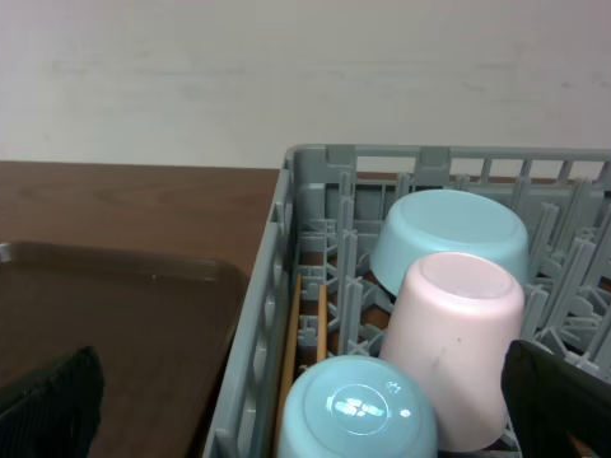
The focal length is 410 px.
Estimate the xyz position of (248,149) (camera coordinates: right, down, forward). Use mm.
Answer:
(-85, -119, 613)

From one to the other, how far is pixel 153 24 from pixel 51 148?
10.55 inches

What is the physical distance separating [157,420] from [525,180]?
397 mm

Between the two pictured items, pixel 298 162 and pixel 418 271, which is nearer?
pixel 418 271

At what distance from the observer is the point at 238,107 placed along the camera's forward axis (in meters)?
0.58

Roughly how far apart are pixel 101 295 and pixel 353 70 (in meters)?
0.41

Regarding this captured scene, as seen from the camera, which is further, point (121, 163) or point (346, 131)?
point (121, 163)

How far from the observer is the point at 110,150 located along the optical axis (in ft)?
2.08

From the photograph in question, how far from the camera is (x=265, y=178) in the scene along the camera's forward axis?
59.6 centimetres

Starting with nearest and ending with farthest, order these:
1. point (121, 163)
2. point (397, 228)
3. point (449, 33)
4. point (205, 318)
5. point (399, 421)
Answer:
point (399, 421) → point (397, 228) → point (205, 318) → point (449, 33) → point (121, 163)

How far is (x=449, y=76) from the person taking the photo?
0.54 meters

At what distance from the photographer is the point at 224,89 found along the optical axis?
574 mm

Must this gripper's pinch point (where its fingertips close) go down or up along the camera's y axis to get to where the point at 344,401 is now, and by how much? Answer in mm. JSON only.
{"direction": "down", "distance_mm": 31}

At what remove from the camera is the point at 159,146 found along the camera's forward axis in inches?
24.55

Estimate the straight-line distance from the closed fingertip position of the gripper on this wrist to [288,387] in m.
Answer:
0.18

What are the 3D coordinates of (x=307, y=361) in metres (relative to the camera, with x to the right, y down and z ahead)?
(0.001, 0.097, 0.302)

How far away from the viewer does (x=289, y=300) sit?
325mm

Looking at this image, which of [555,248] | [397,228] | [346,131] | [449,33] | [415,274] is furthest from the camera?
[346,131]

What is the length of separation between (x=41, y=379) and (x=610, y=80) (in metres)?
0.67

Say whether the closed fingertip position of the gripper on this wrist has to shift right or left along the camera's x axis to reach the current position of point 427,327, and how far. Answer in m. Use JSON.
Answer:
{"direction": "right", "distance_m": 0.061}

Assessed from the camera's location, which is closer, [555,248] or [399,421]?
[399,421]

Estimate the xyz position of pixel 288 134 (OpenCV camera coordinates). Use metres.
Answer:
(-0.025, -0.137, 0.596)

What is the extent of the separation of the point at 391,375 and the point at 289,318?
15.8cm

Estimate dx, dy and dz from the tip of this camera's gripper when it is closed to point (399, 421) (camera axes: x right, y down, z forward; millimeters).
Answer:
(37, 36, 56)

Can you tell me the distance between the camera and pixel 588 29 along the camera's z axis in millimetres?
504

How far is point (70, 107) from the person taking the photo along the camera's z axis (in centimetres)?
60.5

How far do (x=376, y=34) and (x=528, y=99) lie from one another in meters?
0.22
